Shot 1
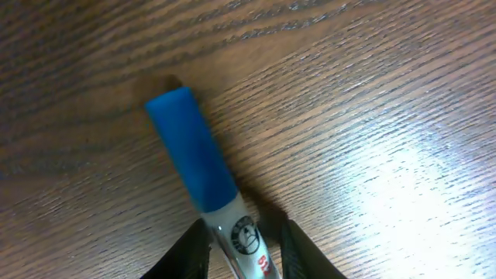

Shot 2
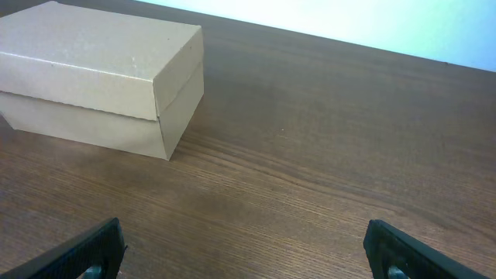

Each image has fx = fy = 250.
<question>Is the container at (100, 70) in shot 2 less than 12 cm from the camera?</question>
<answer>No</answer>
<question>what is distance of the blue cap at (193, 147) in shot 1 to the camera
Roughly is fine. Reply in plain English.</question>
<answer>The blue cap at (193, 147) in shot 1 sits about 8 cm away.</answer>
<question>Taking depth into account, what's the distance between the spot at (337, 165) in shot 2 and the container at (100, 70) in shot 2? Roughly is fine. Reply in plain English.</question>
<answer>Estimated: 27 cm.</answer>
